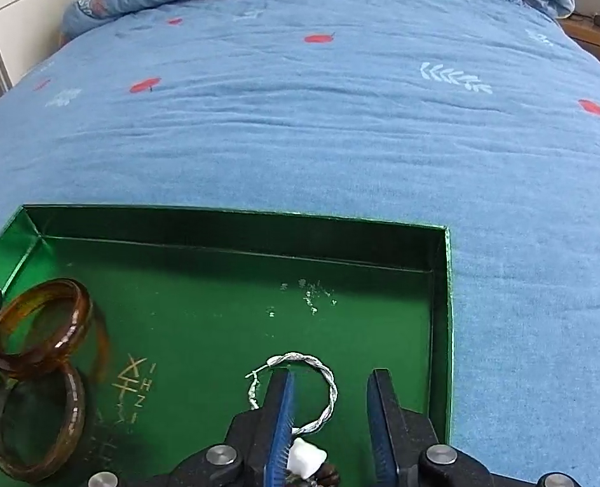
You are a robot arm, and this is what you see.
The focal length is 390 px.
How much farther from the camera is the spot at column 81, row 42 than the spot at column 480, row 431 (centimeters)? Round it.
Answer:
About 72 centimetres.
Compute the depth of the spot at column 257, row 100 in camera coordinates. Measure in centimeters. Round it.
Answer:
About 39 centimetres.
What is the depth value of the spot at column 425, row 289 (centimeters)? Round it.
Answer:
About 20 centimetres.
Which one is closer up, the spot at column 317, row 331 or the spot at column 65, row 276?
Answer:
The spot at column 317, row 331.
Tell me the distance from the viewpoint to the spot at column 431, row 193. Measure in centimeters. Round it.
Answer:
About 26 centimetres.
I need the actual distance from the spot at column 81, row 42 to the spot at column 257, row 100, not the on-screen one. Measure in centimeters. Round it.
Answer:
About 86 centimetres.
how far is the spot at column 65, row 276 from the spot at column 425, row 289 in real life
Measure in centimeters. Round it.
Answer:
About 23 centimetres.
